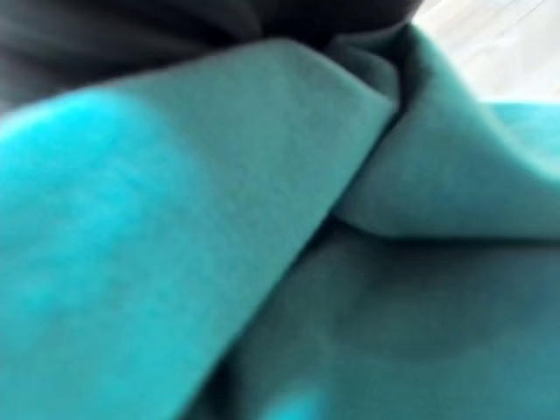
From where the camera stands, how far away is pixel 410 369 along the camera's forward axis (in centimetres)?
6.9

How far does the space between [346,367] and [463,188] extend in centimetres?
5.9

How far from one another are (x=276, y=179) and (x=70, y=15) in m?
0.05

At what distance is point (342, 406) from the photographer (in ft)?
0.21

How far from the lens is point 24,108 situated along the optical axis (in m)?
0.06

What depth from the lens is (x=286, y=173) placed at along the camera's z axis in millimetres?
71

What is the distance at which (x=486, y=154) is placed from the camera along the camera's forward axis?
7.7 centimetres

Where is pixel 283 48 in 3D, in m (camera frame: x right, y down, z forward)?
(0.004, -0.045, 0.071)

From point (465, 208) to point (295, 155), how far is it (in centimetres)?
5.2

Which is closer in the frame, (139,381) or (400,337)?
(139,381)

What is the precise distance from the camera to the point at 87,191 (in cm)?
5.8

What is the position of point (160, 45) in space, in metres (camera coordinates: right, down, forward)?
(-0.023, -0.039, 0.060)

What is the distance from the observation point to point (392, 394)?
0.214 feet

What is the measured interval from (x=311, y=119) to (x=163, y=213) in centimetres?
4.5

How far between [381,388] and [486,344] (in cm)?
3.1

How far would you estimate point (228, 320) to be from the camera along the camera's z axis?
6.4 cm

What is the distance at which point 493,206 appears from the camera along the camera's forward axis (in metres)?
0.08

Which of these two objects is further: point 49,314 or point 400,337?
point 400,337

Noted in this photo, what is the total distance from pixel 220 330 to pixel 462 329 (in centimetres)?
6.4

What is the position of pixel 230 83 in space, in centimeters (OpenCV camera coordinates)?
(-0.7, -2.7, 5.3)

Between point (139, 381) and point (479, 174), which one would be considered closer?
point (139, 381)
